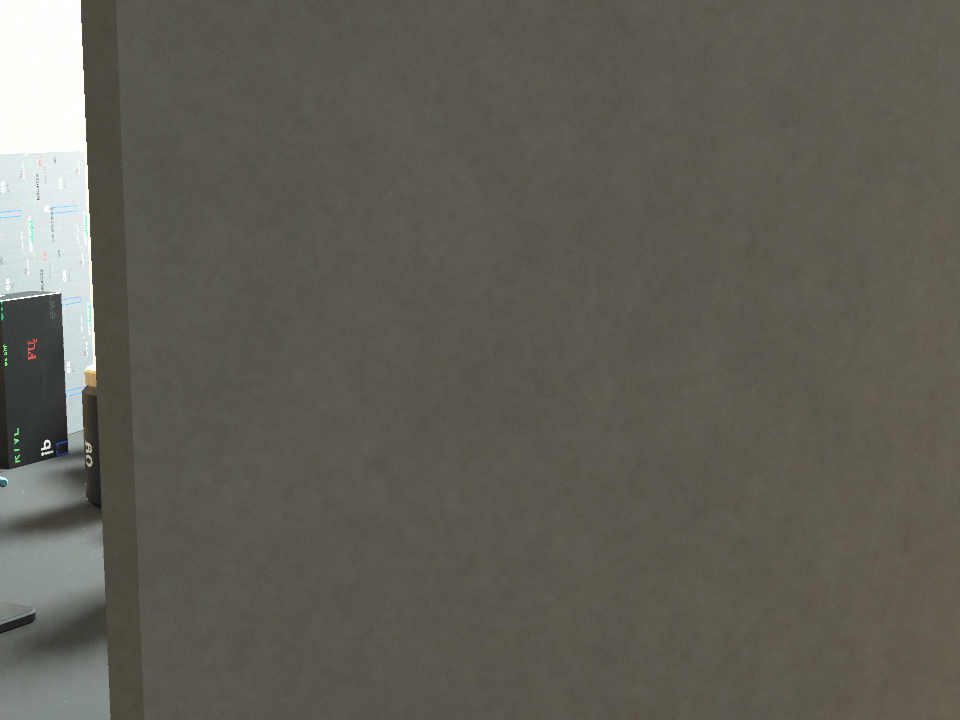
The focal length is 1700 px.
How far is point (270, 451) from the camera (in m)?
0.689
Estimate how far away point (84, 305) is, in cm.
181.3
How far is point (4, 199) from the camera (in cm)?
167.8
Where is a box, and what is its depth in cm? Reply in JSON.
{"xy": [32, 379], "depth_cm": 163.9}
